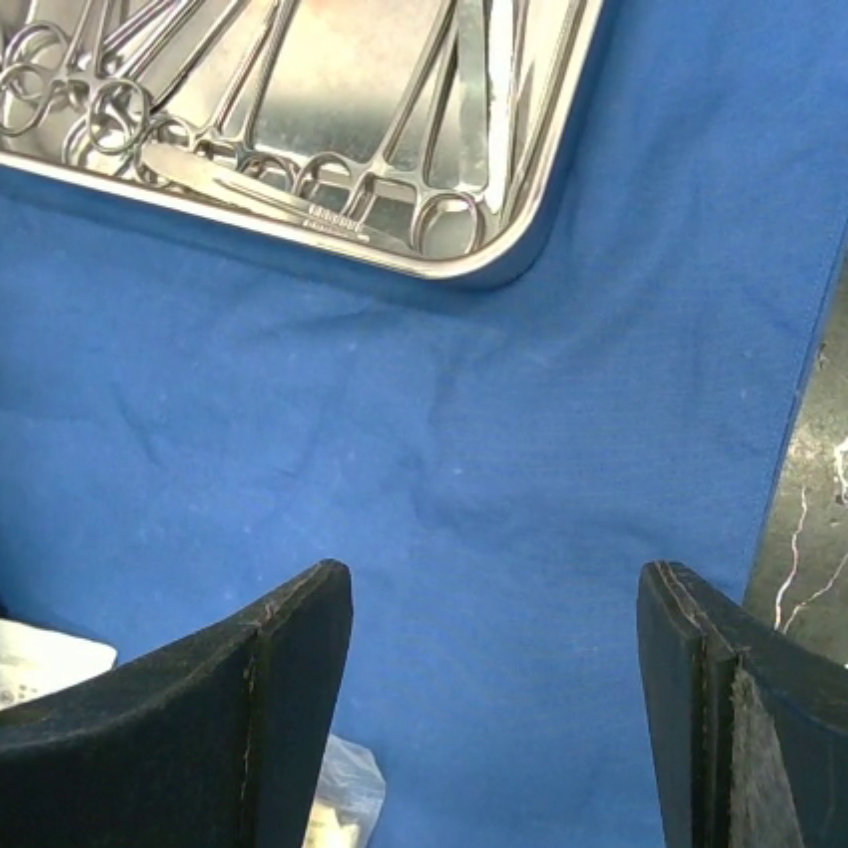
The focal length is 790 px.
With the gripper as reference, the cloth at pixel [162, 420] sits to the left.
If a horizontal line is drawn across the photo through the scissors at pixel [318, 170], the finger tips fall below it.
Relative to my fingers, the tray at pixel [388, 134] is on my left.
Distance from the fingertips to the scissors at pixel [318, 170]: 0.190 m.
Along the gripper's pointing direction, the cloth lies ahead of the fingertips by 0.116 m.
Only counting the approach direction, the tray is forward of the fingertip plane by 0.180 m.
